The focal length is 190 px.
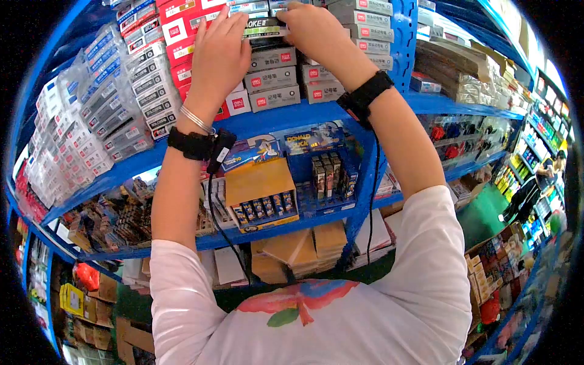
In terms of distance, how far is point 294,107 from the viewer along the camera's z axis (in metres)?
0.328

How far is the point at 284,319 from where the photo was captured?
22.8cm

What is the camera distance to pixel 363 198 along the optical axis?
2.259 ft

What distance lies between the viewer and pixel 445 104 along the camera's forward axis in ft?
1.378

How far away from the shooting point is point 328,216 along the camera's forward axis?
2.214 ft

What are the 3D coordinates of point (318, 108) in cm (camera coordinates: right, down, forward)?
(4.4, -15.7, 34.1)

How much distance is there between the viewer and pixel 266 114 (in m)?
0.328

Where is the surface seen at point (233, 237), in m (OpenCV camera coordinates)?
(-0.230, 0.179, 0.656)

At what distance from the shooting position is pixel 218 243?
0.666 metres

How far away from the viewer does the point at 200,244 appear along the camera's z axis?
65.3 centimetres

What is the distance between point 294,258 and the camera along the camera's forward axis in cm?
90.1
